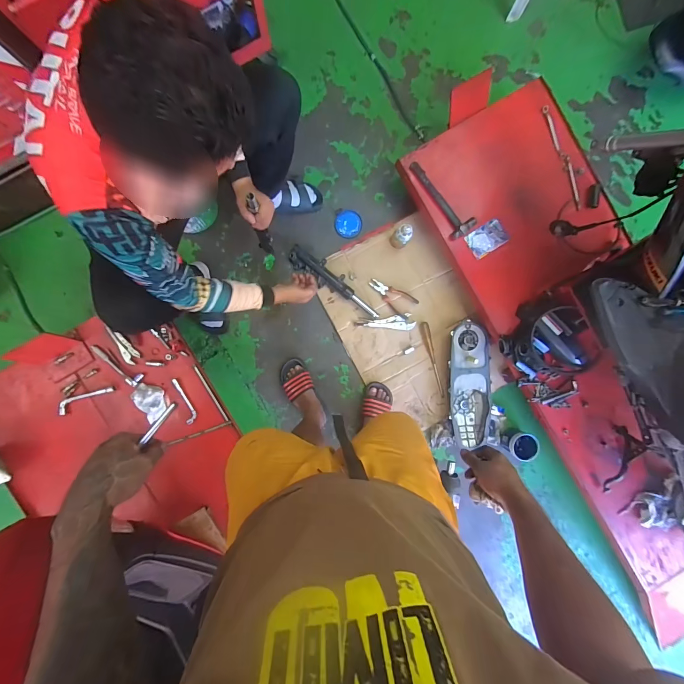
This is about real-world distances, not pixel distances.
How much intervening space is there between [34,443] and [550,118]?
2159mm

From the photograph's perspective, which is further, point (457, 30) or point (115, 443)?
point (457, 30)

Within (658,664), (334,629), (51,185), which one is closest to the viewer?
(334,629)

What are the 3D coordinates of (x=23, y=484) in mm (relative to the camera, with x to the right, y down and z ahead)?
(-1091, 489, 1140)

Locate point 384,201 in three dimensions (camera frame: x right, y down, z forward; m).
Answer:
(0.168, -0.555, 1.320)

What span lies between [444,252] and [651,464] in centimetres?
111.8

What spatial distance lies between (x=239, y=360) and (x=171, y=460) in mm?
422

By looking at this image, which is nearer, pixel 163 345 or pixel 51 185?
pixel 51 185

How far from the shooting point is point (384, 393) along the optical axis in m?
1.32

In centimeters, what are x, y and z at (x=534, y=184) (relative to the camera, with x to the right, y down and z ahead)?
(69.7, -57.0, 120.6)

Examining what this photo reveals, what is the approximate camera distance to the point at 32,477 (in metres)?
1.15

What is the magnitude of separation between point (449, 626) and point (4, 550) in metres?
0.67

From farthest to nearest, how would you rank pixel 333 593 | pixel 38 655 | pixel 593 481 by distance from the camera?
pixel 593 481
pixel 38 655
pixel 333 593

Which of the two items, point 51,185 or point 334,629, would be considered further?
point 51,185

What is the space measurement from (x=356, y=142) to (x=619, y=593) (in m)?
2.11

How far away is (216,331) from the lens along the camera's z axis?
1310 millimetres

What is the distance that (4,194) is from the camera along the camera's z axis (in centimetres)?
112.4

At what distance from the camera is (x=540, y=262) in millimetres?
1209

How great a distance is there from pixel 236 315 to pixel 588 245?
135.2 centimetres

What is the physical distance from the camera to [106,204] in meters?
0.58

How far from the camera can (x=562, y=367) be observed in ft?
4.10

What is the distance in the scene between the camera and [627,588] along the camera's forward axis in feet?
4.33

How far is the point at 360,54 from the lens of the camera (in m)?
1.28
